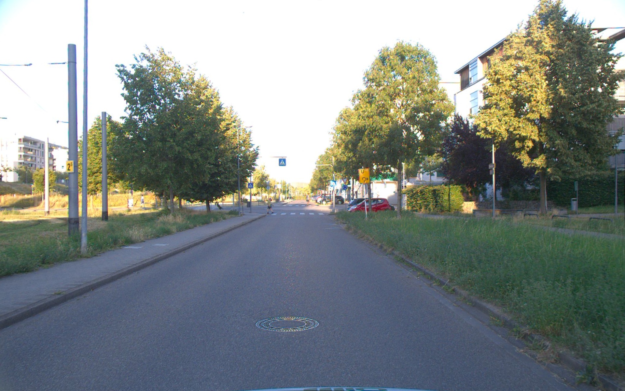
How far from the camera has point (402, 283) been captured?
9.52 metres

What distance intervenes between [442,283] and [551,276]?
297cm

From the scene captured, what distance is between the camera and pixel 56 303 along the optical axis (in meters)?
7.75

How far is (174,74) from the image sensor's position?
88.8 ft

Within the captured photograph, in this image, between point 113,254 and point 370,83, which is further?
point 370,83

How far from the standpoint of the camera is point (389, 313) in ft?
23.0

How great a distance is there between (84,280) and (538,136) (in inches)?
927

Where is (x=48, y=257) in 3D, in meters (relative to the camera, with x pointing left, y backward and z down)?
(5.90, -11.52, 1.36)

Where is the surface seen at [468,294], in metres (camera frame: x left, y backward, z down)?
(-2.25, -7.83, 1.44)

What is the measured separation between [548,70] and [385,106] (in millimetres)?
10711

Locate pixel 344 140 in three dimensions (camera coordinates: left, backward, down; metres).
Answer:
(-1.98, -38.43, -3.58)

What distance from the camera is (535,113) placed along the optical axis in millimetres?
25635

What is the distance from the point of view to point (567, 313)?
5.34 metres

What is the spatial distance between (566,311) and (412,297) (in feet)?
10.4

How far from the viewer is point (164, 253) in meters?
14.5

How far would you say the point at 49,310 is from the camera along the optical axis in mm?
7553

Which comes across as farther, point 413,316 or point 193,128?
point 193,128

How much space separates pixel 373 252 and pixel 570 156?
1543 cm

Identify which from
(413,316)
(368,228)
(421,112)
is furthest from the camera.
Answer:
(421,112)

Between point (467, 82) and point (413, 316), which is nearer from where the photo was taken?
point (413, 316)

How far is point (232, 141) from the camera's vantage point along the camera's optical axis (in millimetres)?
43895

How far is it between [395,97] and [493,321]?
21.5 m

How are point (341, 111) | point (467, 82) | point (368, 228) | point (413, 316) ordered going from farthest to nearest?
point (467, 82) → point (341, 111) → point (368, 228) → point (413, 316)
